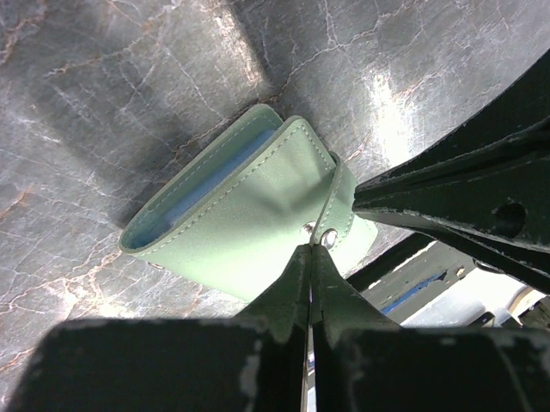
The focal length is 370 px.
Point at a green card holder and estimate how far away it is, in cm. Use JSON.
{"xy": [276, 206], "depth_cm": 14.3}
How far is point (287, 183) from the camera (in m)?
0.140
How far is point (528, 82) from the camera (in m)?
0.082
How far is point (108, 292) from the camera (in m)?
0.154
